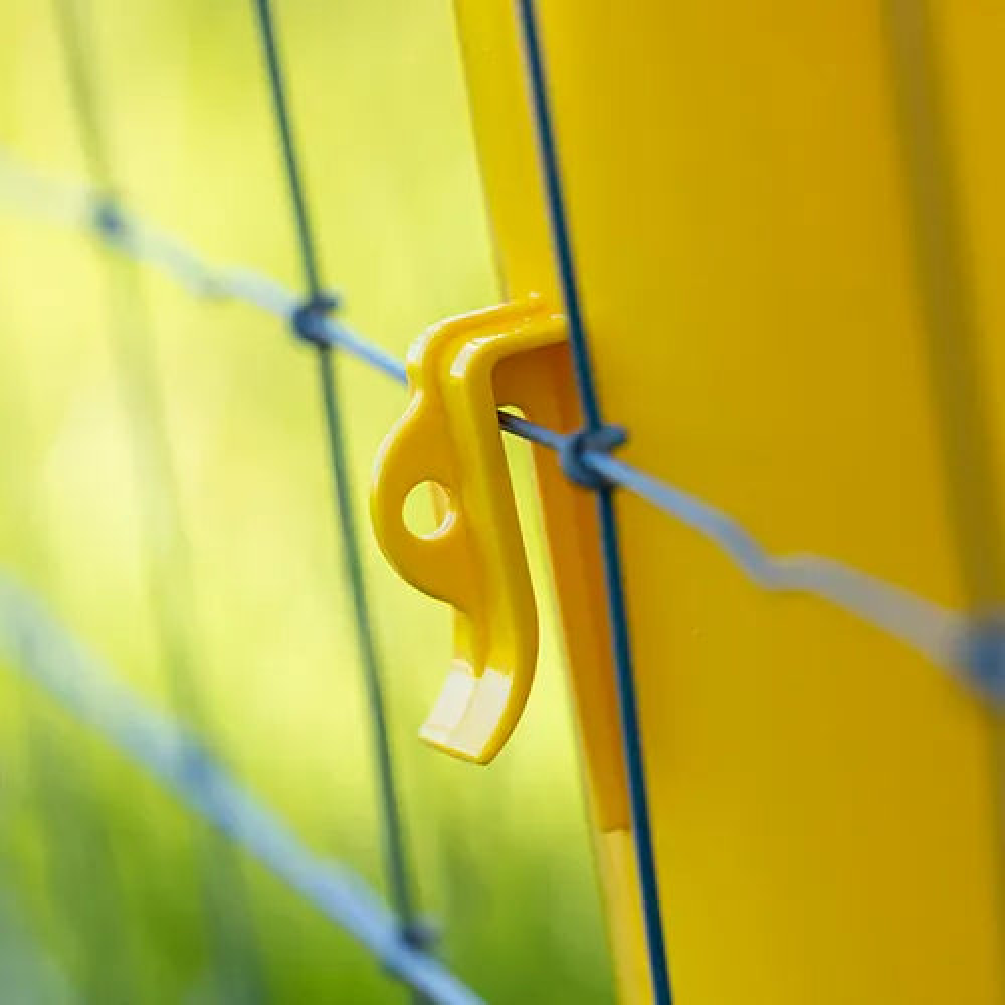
camera-to-yellow plastic clip distance (inches): 14
viewer distance to pixel column 710, row 390 (inches): 14
the yellow plastic clip at column 471, row 513 to pixel column 829, row 656 straight line (inches): 2
pixel column 927, row 39 camera depth (inches): 12
